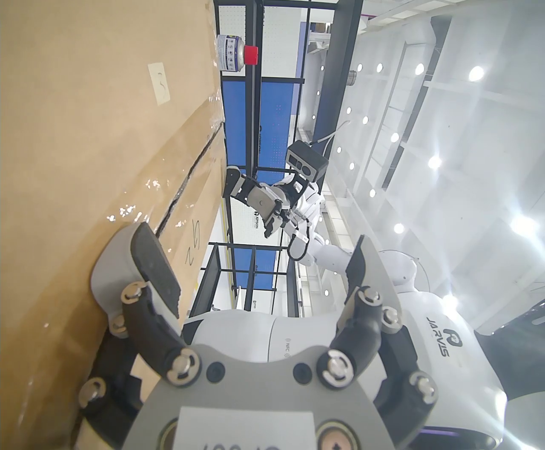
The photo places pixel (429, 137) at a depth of 3.9 m.
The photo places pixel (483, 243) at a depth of 3.3 m.
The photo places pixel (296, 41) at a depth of 2.2 m.
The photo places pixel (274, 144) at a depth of 2.9 m.
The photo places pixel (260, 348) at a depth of 0.4 m.
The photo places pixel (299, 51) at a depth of 2.2 m.
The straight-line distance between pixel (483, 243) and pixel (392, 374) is 5.0 m.
